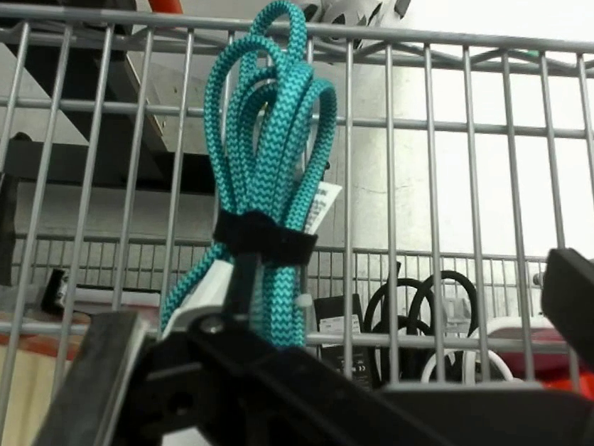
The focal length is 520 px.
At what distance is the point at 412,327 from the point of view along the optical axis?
0.797 meters

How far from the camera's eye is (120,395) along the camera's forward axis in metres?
0.095

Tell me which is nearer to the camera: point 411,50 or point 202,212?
point 411,50

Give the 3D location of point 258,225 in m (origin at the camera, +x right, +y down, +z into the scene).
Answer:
(-0.013, 0.001, 0.174)

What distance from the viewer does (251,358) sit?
0.341ft

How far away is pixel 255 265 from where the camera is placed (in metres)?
0.148

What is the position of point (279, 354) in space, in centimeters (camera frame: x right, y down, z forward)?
(-0.3, 2.5, 9.9)

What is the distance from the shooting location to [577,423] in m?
0.086

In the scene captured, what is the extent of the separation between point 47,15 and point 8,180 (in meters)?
0.086

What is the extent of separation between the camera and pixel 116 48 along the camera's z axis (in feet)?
0.903

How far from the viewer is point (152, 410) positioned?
11.0 centimetres

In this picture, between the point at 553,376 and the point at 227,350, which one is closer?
the point at 227,350

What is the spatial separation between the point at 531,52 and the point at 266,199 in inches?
7.82

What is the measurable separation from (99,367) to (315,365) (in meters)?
0.042

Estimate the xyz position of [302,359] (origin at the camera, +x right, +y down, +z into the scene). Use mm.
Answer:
(1, 25, 97)

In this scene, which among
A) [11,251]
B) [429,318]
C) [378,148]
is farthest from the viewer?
[378,148]

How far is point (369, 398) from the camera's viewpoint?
3.41 inches

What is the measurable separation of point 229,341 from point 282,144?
0.293ft

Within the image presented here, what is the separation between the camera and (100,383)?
9.8cm

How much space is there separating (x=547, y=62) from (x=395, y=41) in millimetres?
90

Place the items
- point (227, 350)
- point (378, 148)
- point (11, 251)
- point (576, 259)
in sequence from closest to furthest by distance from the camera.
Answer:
point (227, 350), point (576, 259), point (11, 251), point (378, 148)

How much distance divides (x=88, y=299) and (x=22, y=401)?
24.3 centimetres

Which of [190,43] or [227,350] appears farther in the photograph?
[190,43]
